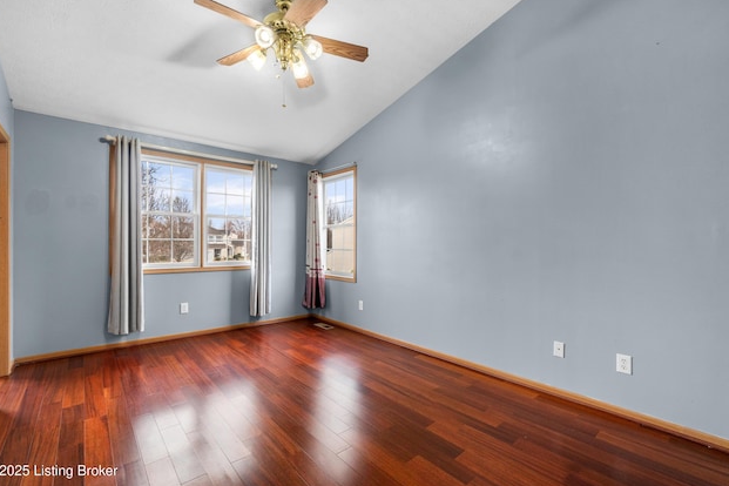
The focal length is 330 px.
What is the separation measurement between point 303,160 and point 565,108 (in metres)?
3.47

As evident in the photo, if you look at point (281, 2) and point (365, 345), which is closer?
point (281, 2)

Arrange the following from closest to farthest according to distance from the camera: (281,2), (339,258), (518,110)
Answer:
(281,2), (518,110), (339,258)

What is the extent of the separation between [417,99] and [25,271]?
4.22 metres

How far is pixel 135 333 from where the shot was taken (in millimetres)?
3664

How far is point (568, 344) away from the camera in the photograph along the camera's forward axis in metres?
2.50

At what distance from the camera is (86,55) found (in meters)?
2.66

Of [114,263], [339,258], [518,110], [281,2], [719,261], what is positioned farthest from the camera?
[339,258]

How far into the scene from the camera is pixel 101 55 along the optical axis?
8.79 ft

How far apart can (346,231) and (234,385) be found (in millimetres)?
2499

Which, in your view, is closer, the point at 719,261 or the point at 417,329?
the point at 719,261

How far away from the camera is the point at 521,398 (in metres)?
2.50

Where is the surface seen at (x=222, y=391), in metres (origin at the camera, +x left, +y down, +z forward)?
(1.10, 1.15, 2.56)

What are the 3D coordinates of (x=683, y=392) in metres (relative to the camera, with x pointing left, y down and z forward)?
(-1.96, 0.92, 2.04)

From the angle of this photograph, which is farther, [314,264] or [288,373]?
[314,264]

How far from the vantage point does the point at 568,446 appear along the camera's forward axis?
6.26ft

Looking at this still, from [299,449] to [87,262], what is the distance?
3.08 meters

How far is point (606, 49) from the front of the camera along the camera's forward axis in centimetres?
235

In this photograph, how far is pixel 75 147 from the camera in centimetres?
333

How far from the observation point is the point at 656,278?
2.14 metres

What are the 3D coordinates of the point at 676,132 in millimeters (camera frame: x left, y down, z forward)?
(-1953, -694, 2074)

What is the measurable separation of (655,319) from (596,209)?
0.80m

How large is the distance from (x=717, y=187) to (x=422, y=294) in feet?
7.62
